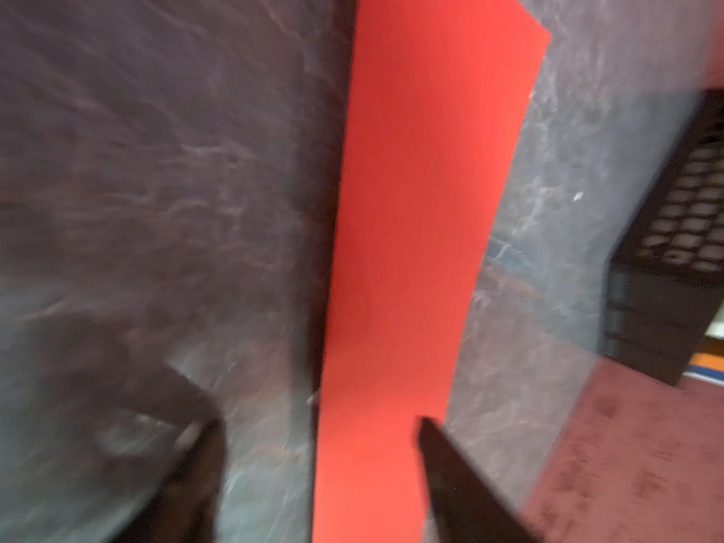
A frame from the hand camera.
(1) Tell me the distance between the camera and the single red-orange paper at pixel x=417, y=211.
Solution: 11.8 centimeters
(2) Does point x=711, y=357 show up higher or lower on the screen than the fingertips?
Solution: higher
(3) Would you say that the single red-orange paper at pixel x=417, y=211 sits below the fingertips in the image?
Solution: no
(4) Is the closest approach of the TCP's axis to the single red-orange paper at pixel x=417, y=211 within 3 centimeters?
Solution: no
